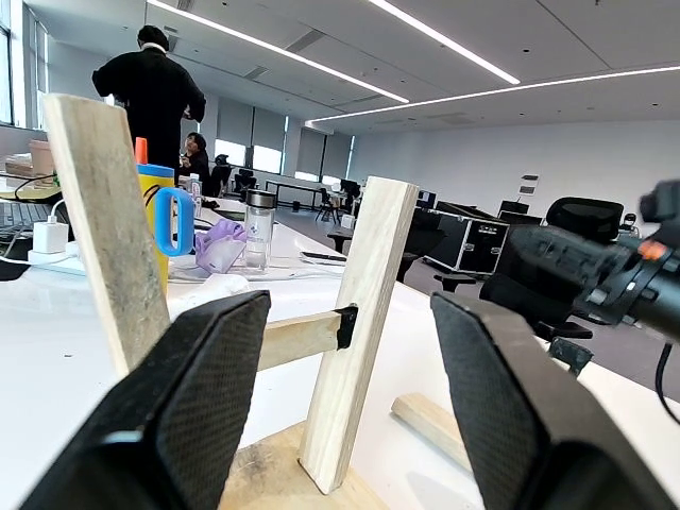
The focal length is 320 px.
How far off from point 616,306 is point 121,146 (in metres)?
0.313

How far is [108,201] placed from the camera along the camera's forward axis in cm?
10.5

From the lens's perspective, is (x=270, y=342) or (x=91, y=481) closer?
(x=91, y=481)

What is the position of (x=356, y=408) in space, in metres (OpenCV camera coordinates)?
(0.007, 0.092, 0.225)

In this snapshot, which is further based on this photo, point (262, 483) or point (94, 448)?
point (262, 483)

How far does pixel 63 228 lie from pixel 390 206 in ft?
2.141

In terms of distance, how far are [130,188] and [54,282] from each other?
0.585 m

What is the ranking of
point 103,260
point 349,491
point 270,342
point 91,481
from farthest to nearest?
point 349,491
point 270,342
point 103,260
point 91,481

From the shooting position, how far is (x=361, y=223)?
227 millimetres

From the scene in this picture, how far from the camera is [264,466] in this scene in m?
0.231

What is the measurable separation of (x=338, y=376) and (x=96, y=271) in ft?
0.516

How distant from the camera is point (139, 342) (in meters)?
0.120

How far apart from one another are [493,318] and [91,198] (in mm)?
122

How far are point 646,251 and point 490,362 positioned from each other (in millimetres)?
256

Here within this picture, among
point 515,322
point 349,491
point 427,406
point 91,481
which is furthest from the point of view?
point 427,406

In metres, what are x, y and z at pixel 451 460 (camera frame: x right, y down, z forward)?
(0.096, 0.169, 0.297)

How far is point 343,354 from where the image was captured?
224 millimetres

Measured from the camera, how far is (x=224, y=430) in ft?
0.233

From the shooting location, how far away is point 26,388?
29.2 centimetres

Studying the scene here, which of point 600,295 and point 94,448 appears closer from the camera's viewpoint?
point 94,448

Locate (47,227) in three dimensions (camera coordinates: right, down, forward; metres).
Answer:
(-0.523, -0.086, 0.559)

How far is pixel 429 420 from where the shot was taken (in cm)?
31.1

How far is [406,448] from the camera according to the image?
30.3 centimetres
